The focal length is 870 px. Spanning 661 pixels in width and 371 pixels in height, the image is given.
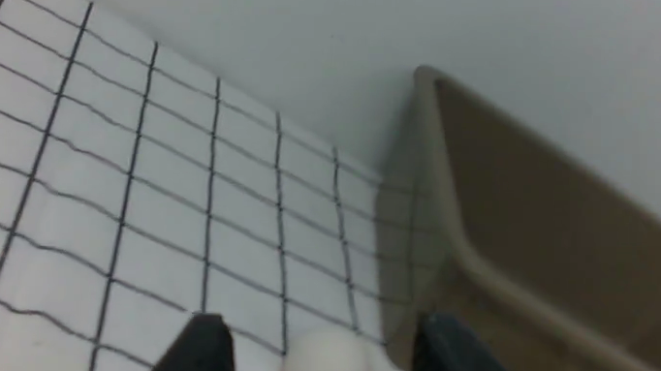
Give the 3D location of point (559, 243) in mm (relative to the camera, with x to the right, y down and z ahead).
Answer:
(170, 43, 655)

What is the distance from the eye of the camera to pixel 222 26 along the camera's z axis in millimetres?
580

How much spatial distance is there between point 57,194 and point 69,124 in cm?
5.8

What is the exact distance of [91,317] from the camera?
366mm

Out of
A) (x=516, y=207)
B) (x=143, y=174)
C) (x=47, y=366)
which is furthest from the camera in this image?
(x=516, y=207)

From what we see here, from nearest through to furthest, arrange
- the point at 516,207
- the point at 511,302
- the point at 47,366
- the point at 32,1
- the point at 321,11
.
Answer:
the point at 47,366 < the point at 511,302 < the point at 32,1 < the point at 321,11 < the point at 516,207

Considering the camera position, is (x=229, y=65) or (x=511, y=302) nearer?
(x=511, y=302)

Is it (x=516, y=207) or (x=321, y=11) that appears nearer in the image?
(x=321, y=11)

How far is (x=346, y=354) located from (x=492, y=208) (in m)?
0.266

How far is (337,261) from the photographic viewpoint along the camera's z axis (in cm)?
52.2

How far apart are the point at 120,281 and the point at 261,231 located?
4.55 inches

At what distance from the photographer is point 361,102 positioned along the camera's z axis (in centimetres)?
61.6

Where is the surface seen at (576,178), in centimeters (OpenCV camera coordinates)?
(17.5, -0.5, 63.0)

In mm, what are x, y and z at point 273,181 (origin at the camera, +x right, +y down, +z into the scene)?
(-35, -2, 543)

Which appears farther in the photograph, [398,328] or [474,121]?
[474,121]

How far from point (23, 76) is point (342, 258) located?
0.687ft

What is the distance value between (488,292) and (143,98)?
0.778 ft

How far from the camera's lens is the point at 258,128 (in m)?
0.580

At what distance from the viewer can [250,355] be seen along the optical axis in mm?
412

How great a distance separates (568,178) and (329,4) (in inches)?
8.38

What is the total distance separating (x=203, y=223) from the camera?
464 millimetres

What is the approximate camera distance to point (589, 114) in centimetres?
63.0

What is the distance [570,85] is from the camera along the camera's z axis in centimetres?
61.7
